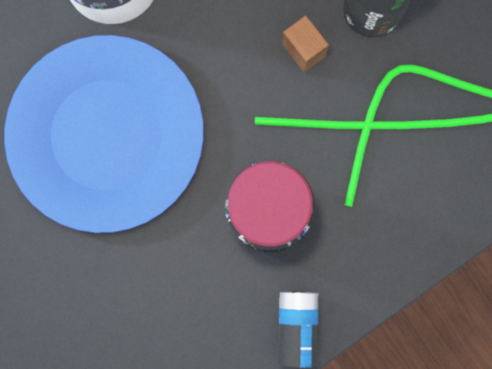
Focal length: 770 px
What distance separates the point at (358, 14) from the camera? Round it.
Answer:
65 cm
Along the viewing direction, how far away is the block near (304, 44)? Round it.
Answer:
66 cm
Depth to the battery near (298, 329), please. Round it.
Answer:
64 cm
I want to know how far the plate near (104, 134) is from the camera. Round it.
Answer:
69 cm
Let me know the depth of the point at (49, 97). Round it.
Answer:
69 cm
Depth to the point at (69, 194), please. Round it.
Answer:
68 cm
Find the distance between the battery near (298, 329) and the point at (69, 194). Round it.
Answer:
23 cm
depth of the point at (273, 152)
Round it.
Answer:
69 cm
